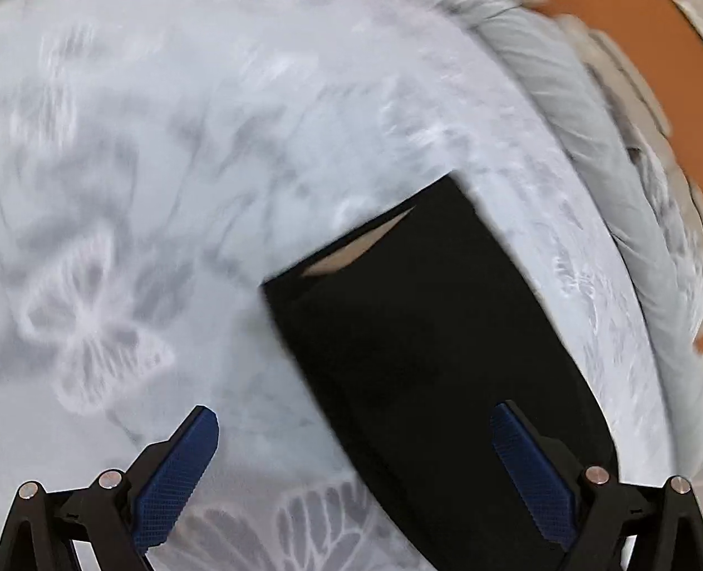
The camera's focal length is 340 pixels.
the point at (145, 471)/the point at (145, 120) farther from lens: The point at (145, 120).
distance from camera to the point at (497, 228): 29.3 centimetres.
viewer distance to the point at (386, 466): 14.4 centimetres.
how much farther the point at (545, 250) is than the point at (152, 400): 23.7 centimetres.
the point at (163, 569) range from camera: 8.1 centimetres.
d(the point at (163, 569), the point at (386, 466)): 11.1 centimetres.
